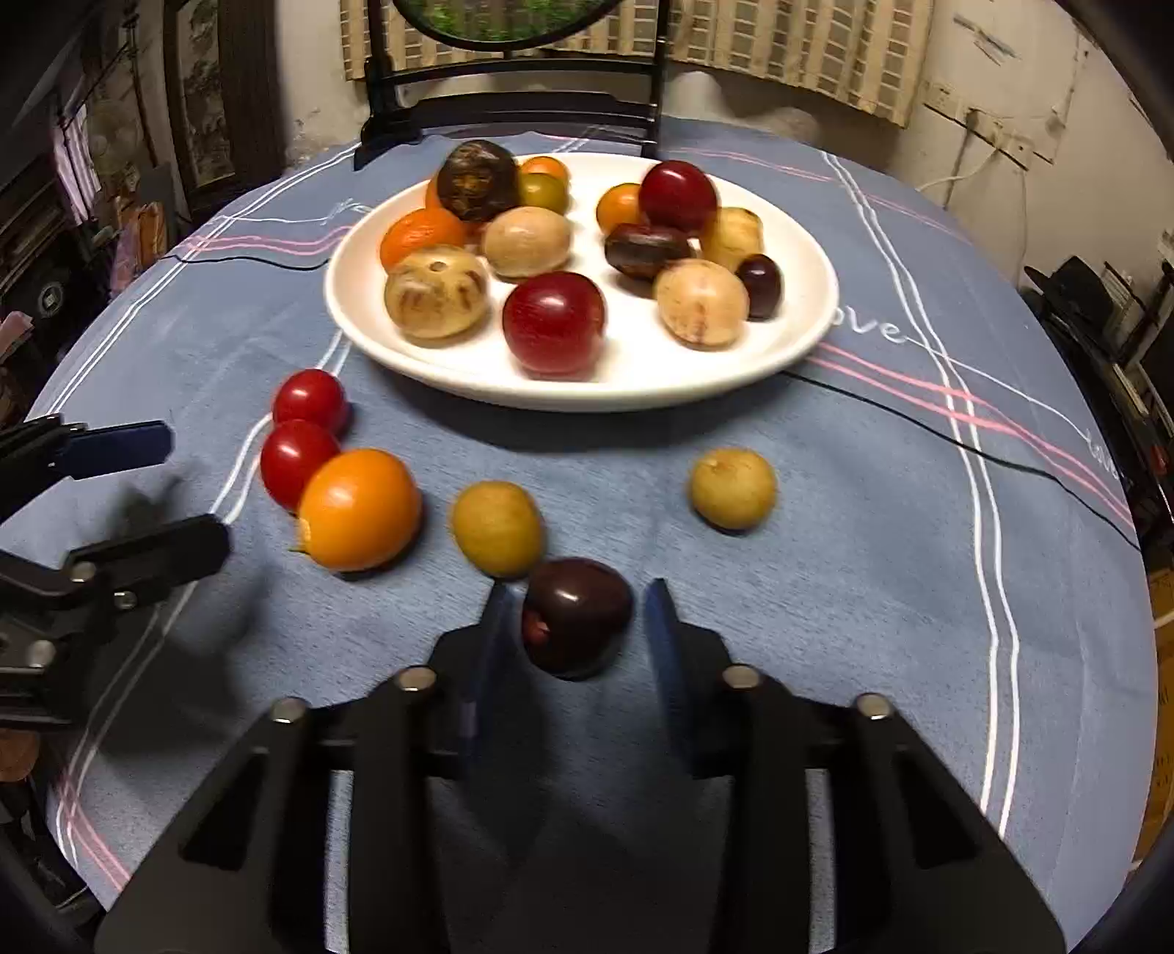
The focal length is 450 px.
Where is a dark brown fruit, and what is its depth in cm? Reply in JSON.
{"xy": [577, 610], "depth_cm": 10.0}
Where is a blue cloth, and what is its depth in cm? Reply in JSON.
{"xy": [935, 577], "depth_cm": 12.6}
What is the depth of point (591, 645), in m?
0.10
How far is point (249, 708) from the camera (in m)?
0.10
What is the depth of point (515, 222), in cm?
19.1
